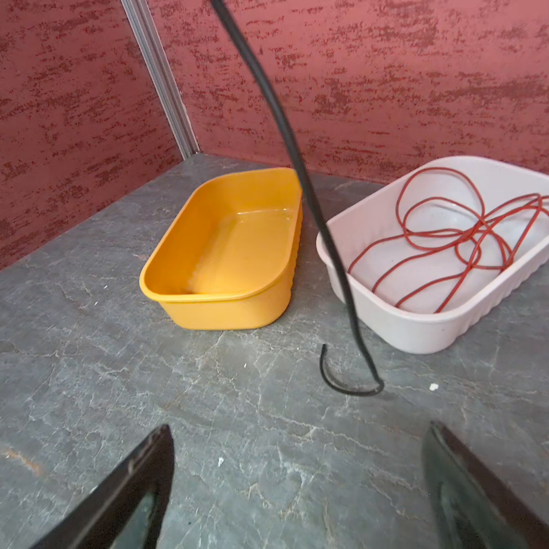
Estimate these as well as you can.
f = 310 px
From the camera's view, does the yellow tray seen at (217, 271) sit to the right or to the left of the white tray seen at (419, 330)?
left

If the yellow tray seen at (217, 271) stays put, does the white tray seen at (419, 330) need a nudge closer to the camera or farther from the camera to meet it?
farther

